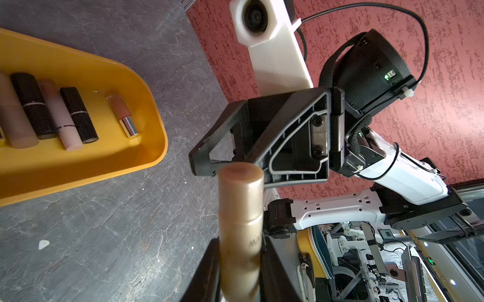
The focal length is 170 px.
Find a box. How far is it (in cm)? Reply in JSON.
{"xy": [78, 65], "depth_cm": 23.7}
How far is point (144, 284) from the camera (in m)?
0.26
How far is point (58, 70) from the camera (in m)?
0.23
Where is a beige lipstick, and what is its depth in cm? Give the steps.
Pixel: (241, 204)
Edge pixels: (218, 232), (262, 232)
Apparent size = 262 - 218 = 44 px
Physical size: about 1.8 cm
Depth = focal length * physical size / apparent size = 170 * 1.8 / 44 = 7.0 cm
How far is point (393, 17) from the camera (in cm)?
50.4
